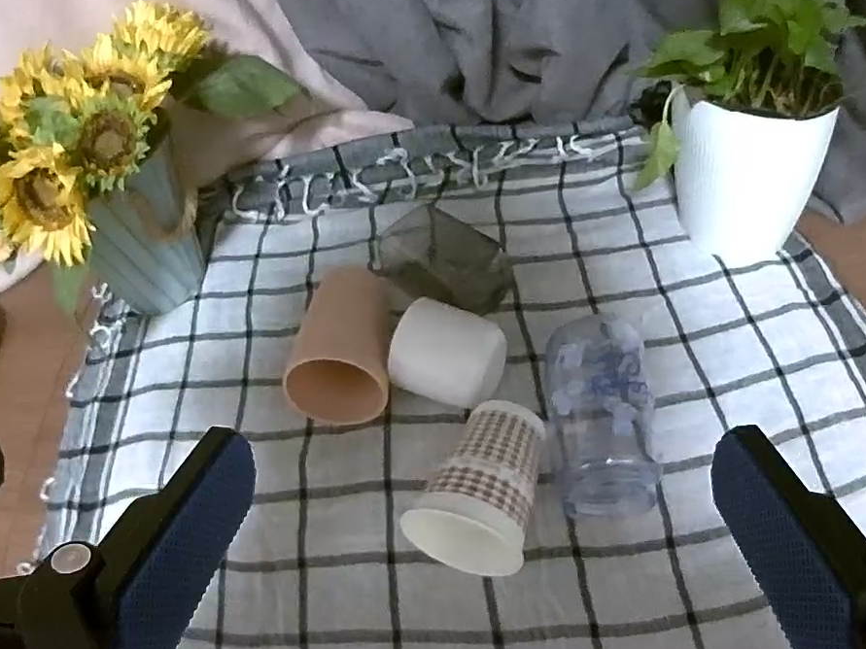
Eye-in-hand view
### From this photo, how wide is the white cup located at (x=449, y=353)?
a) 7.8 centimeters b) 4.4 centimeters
a

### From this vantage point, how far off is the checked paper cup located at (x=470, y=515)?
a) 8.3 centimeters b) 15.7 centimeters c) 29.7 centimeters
c

